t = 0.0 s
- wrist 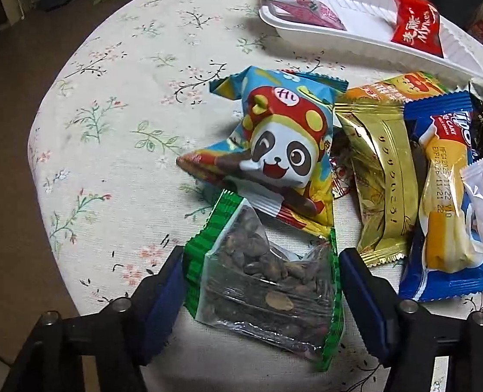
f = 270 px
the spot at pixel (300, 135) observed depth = 10.6 cm.
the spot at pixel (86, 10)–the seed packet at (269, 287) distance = 210.2 cm.
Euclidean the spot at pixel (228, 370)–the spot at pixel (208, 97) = 16.4 cm.
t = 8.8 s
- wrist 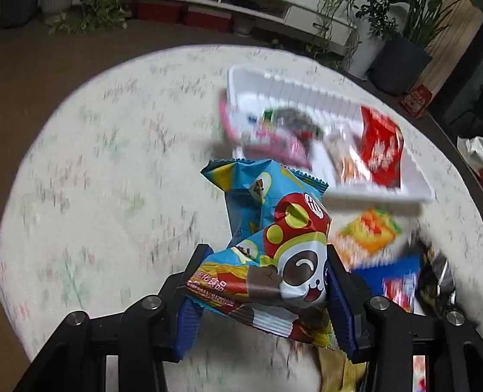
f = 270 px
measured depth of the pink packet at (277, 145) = 24.4 cm.
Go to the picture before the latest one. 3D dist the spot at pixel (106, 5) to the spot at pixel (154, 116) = 187.9 cm.
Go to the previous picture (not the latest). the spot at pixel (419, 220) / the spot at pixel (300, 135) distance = 7.6 cm.
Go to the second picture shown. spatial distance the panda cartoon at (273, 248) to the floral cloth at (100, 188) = 16.8 cm.
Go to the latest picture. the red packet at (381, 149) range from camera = 29.6 cm.
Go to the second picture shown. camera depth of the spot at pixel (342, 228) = 24.8 cm.
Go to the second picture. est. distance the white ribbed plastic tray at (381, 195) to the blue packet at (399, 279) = 10.0 cm.
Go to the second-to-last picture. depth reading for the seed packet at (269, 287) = 10.3 cm.
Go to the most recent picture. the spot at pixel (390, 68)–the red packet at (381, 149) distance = 213.9 cm.
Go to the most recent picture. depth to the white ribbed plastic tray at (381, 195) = 25.3 cm.
